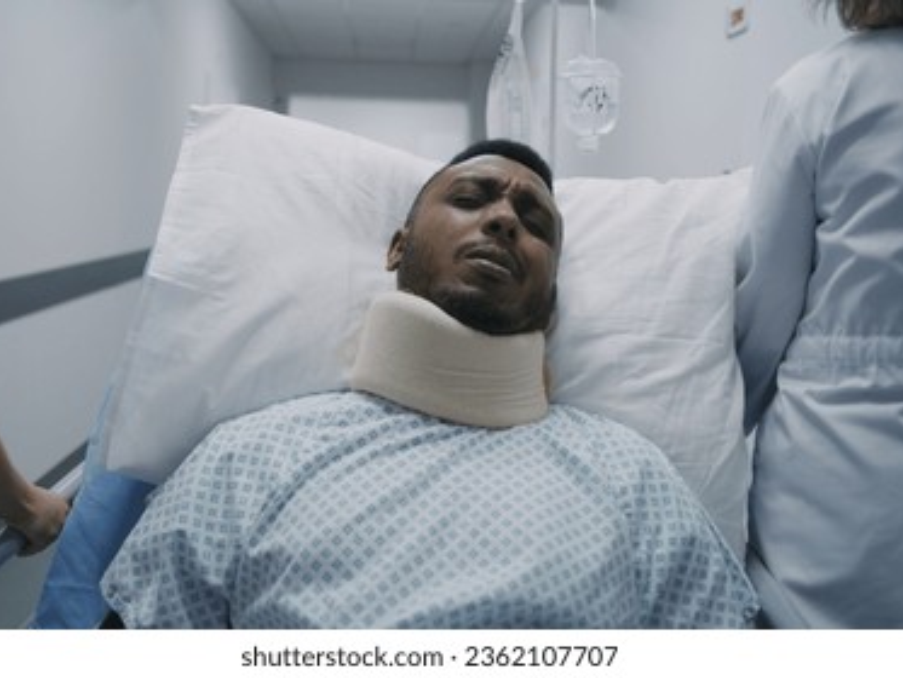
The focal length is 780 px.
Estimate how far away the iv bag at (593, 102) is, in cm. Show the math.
Edge pixels: (589, 55), (589, 150)
True size ≈ 23.2 cm
Size in the image = 150 - 55 = 95 px
Distance from the camera = focal length × true size / size in the image = 780 × 23.2 / 95 = 190.5 cm
